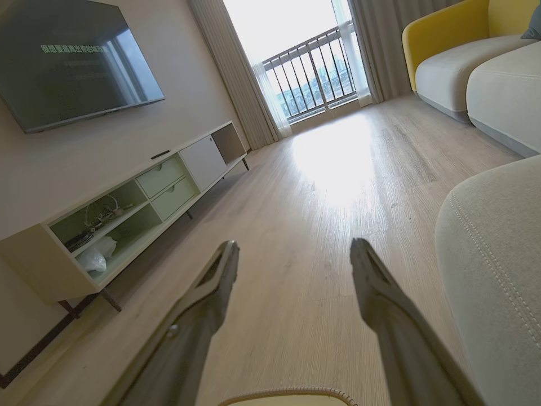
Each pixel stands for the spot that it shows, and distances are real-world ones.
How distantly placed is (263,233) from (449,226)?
3.372 feet

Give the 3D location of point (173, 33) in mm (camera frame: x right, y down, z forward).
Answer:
(-916, -1602, 2679)

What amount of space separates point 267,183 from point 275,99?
1761mm

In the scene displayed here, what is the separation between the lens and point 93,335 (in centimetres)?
121.3

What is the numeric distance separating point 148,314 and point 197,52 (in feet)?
9.079

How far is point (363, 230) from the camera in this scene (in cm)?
103.4

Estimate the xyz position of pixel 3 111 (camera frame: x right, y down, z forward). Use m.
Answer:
(-1.240, -0.424, 1.340)

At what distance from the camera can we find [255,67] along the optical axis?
10.531 feet

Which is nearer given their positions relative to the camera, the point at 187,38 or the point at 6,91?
the point at 6,91

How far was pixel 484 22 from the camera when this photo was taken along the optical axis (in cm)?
193.8

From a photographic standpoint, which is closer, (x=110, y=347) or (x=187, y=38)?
(x=110, y=347)

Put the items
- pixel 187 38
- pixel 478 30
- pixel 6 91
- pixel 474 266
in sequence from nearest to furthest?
pixel 474 266 → pixel 6 91 → pixel 478 30 → pixel 187 38

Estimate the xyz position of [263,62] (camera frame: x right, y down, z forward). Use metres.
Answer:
(-0.080, -1.667, 3.324)

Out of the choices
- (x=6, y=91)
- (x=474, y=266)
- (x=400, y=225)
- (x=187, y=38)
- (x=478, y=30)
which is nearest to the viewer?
(x=474, y=266)

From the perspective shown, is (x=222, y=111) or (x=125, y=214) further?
(x=222, y=111)

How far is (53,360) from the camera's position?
118.9 centimetres

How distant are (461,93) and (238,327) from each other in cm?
155.3

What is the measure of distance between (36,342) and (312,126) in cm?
310.5

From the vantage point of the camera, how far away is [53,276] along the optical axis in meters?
1.218

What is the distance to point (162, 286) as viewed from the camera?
52.54 inches

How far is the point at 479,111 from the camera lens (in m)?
1.176

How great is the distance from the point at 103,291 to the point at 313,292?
0.954 meters

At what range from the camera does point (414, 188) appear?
3.753 ft
